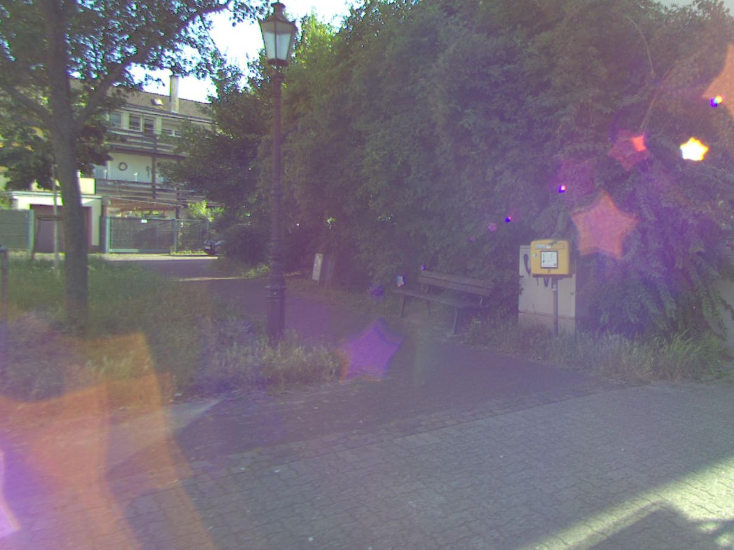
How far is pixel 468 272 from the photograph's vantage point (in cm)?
1043

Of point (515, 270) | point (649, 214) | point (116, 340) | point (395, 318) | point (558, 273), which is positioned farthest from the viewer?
point (395, 318)

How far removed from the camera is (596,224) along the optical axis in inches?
267

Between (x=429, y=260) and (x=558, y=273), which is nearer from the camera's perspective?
(x=558, y=273)

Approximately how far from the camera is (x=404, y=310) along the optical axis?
1131cm

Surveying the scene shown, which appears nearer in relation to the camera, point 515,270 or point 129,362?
point 129,362

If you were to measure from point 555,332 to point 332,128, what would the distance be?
6.12 meters

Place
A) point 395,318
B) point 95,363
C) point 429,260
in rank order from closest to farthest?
point 95,363 < point 395,318 < point 429,260

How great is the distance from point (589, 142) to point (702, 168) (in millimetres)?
1361

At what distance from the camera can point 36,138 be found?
14673 mm

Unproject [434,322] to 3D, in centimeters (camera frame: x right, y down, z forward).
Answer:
(117, 77, 1026)

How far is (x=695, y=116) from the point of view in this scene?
717cm

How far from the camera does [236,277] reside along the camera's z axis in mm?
16897

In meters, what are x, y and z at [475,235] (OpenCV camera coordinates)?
(1.70, -0.60, 9.25)

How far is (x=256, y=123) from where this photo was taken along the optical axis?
60.2ft

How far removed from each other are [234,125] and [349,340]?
37.9ft

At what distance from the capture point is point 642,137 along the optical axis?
22.3ft

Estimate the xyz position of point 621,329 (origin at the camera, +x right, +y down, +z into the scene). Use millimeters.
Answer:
(3457, 726, 7855)

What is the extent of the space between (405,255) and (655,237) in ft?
23.7

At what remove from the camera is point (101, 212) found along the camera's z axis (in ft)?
96.8

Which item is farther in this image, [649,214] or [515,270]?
[515,270]

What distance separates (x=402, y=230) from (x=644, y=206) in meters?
6.12

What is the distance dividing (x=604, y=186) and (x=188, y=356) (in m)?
4.96
